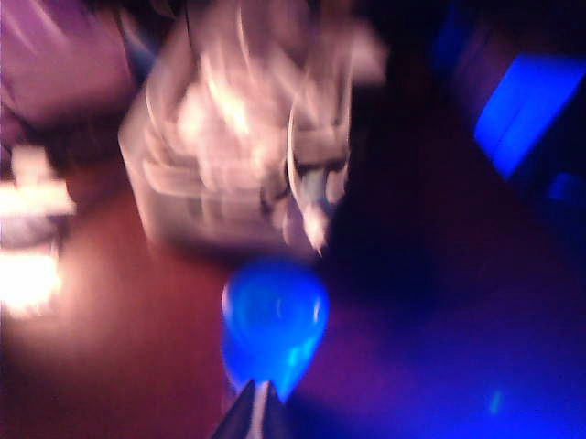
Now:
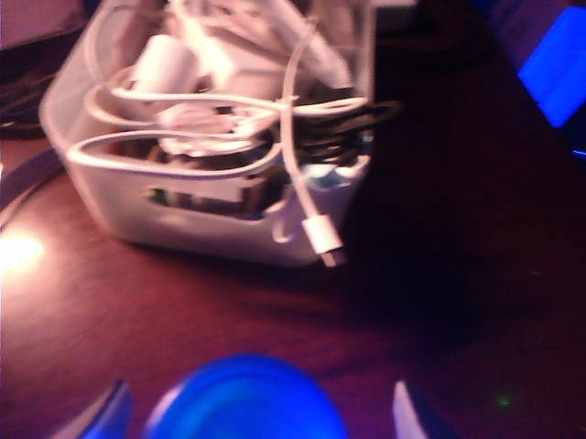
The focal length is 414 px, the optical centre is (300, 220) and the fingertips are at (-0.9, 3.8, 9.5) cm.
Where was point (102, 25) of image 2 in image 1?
[153, 81]
